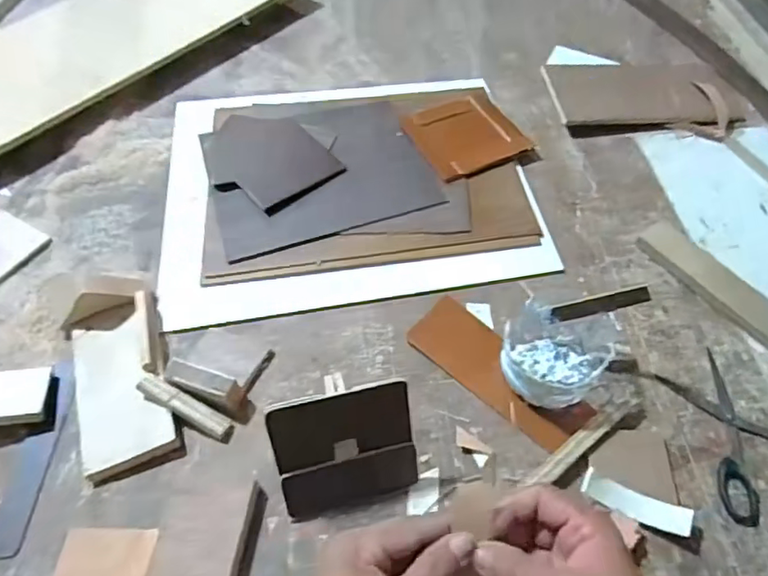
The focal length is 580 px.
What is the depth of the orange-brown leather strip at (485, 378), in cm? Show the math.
Opposite edges: (424, 314), (574, 432)
Real span ≈ 17.5 cm
Span in pixels = √((574 - 424)² + (432 - 314)²) = 191 px
Distance from the camera = focal length · real span / span in pixels = 580 · 17.5 / 191 = 53.1 cm
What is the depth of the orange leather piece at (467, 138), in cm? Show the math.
Opposite edges: (402, 119), (532, 148)
Real span ≈ 16.6 cm
Span in pixels = √((532 - 402)² + (148 - 119)²) = 133 px
Distance from the camera = focal length · real span / span in pixels = 580 · 16.6 / 133 = 72.4 cm
